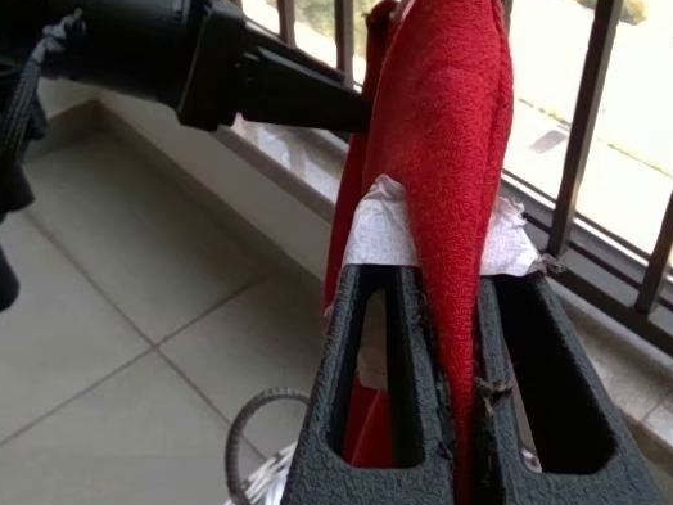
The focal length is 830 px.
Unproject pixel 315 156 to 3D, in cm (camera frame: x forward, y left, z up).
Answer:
(126.1, 3.0, 14.7)

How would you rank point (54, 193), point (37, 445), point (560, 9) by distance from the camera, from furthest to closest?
point (54, 193), point (37, 445), point (560, 9)

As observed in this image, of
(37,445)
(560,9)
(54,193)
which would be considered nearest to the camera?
(560,9)

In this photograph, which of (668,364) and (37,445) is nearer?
(668,364)

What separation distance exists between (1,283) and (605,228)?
0.677 metres

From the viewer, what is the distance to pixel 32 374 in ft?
4.405

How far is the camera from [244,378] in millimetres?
1318

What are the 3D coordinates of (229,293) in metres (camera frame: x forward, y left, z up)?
(1.455, 0.184, -0.070)

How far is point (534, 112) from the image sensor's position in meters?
0.992

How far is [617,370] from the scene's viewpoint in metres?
0.932

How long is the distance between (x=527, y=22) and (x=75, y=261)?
0.950 metres

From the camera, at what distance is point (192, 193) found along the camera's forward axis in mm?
1633

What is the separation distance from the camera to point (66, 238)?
5.161 ft

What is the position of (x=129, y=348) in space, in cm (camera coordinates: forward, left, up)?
(137.4, 33.7, -15.6)

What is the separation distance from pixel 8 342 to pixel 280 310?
452mm

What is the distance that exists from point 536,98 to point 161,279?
77.7 cm

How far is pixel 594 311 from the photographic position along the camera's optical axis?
98.9 cm

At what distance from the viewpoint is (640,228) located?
37.93 inches

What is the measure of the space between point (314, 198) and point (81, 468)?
516 mm

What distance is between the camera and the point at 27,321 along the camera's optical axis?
4.685ft

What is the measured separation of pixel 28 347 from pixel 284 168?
20.81 inches

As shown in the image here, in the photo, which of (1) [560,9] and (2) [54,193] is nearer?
(1) [560,9]
